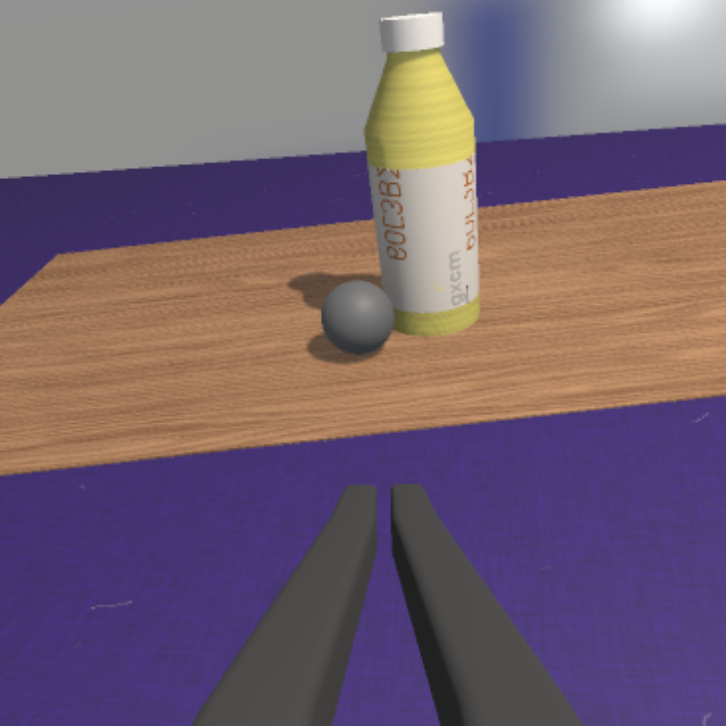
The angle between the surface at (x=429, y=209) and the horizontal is 90 deg.
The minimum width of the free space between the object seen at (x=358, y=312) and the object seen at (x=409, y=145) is 0.7 cm.
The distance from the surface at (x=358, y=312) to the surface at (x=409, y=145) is 8.4 cm.
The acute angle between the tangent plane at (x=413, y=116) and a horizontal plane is 63 deg.
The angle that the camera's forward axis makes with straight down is 61 deg.
